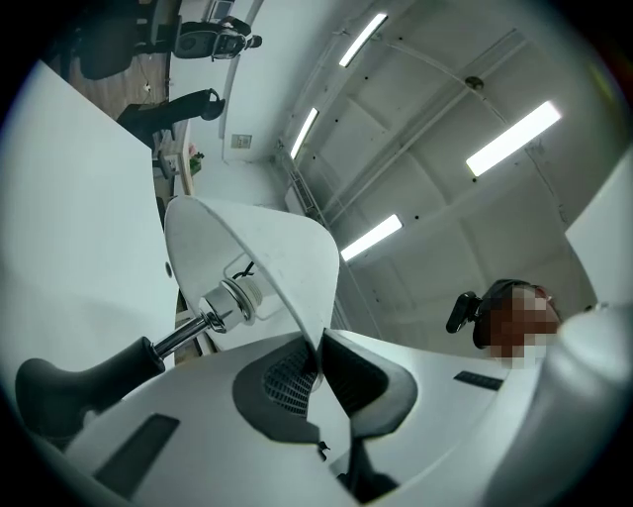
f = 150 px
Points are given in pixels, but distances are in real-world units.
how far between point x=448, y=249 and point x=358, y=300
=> about 2274 millimetres
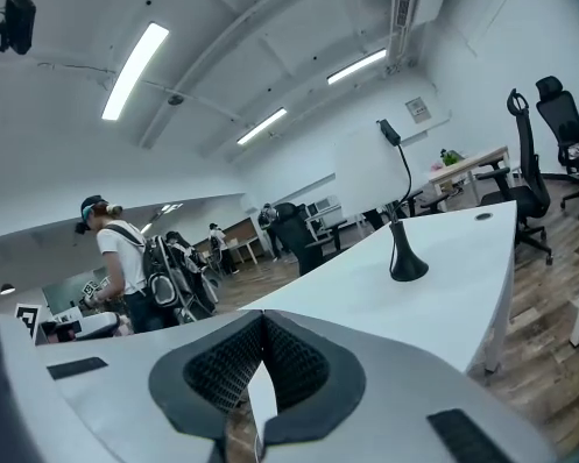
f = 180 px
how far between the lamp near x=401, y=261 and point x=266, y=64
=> about 3663 millimetres
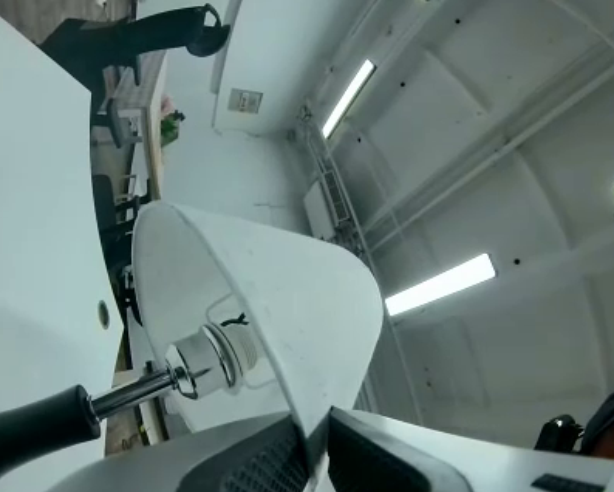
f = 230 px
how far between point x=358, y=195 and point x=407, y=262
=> about 1384 millimetres
